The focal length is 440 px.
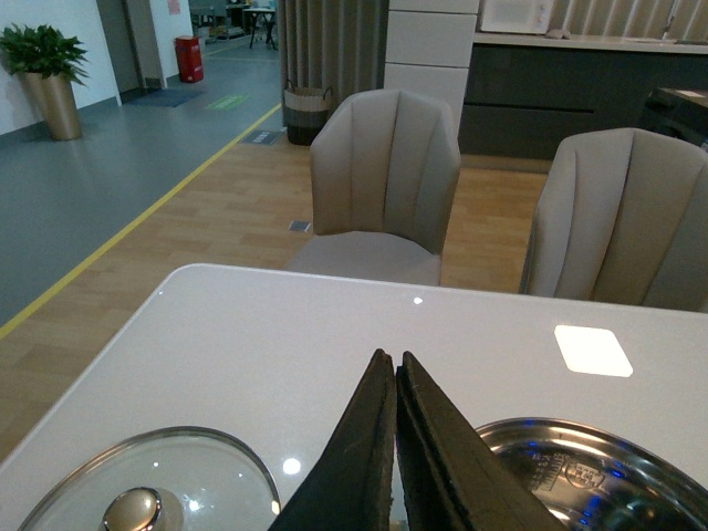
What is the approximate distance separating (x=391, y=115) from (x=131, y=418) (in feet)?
3.592

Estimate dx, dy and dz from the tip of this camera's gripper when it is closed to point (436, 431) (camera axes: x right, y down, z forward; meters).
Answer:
(0.005, 0.005, -0.028)

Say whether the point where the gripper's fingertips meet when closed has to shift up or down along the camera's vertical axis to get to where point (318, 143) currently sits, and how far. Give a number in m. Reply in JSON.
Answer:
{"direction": "up", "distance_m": 0.418}

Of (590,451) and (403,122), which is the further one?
(403,122)

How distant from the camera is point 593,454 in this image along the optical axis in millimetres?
345

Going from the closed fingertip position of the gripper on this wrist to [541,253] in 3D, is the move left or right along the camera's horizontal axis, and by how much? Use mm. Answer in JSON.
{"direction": "right", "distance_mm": 449}

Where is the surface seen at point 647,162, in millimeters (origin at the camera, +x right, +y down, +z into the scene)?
(689, -258, 1025)

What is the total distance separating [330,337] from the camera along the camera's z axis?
660 mm

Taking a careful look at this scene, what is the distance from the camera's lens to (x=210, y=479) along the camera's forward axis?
1.499 feet

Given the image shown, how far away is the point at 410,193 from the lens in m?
1.411

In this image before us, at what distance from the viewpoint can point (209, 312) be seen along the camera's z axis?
707mm

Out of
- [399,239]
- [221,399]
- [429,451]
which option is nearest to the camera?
[429,451]

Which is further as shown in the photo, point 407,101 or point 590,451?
point 407,101

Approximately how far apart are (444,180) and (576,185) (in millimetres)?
375

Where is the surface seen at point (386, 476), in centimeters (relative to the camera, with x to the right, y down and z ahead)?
(0.5, 3.0, 6.5)

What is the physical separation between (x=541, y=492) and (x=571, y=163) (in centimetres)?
86.5

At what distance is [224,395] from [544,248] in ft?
2.733

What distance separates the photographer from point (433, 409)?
79 millimetres

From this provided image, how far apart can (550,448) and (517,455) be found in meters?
0.027

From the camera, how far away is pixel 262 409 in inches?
21.26

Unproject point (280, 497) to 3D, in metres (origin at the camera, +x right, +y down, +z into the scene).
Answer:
(-0.074, 0.227, 0.442)

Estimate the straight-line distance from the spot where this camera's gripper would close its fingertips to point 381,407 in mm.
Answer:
23

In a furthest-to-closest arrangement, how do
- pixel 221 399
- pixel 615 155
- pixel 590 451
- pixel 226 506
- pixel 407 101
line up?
pixel 407 101 > pixel 615 155 > pixel 221 399 > pixel 226 506 > pixel 590 451

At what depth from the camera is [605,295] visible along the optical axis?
1175 mm

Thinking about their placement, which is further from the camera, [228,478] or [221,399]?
[221,399]

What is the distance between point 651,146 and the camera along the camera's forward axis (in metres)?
1.022

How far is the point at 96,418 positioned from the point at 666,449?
66.8 centimetres
